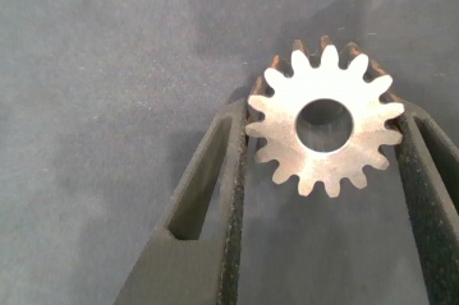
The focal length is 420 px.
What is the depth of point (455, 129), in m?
0.15
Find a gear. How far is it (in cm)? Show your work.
Pixel: (324, 88)
Edge pixels: (319, 180), (331, 45)
Apparent span = sqrt((331 - 319)^2 + (180 - 45)^2) = 136 px
Actual span ≈ 3.7 cm
Distance = focal length * actual span / apparent span = 420 * 3.7 / 136 = 11.4 cm
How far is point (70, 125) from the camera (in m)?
0.16
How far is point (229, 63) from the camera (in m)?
0.15
